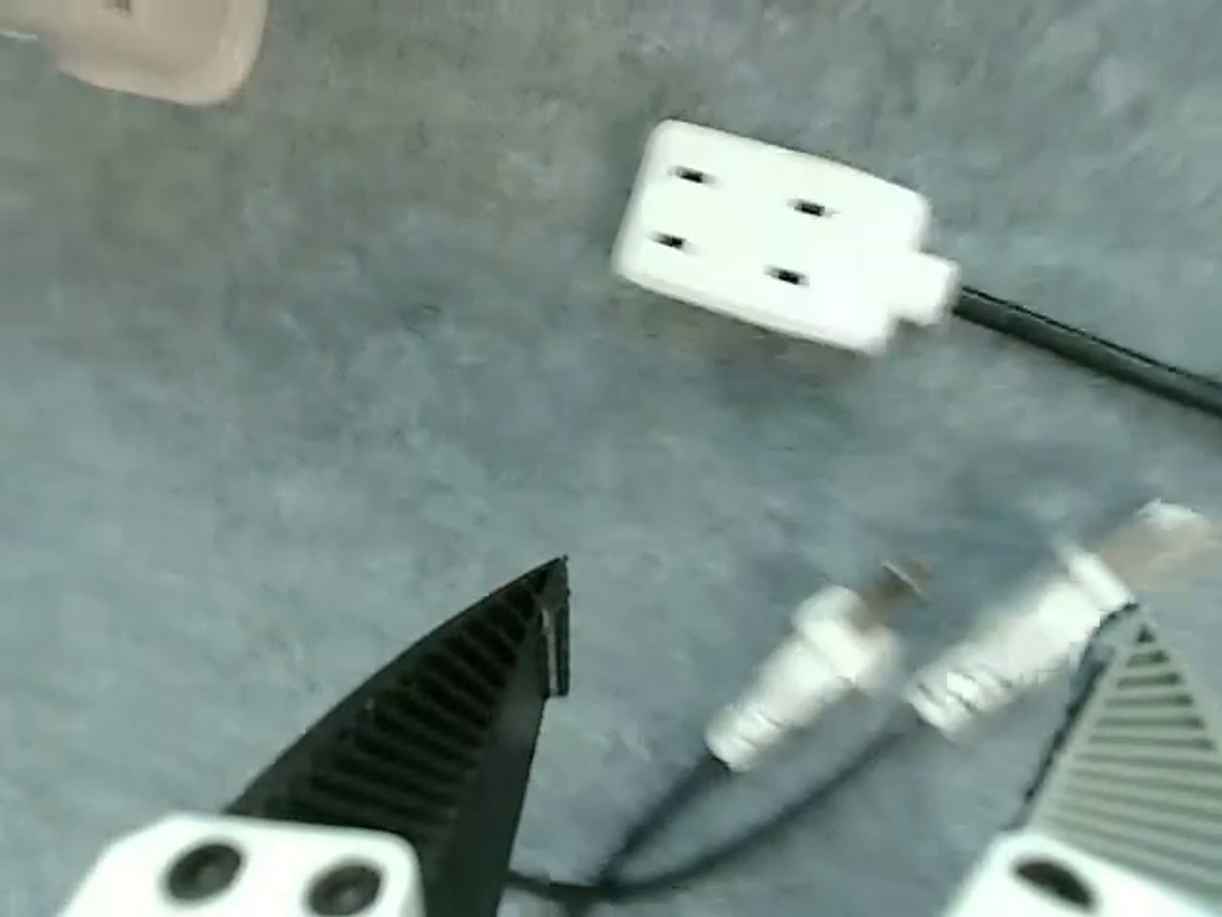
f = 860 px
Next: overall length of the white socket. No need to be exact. Around 6 cm.
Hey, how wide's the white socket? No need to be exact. Around 3 cm.
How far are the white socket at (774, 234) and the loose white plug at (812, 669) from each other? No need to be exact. Around 8 cm.
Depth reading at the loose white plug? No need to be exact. Around 14 cm.
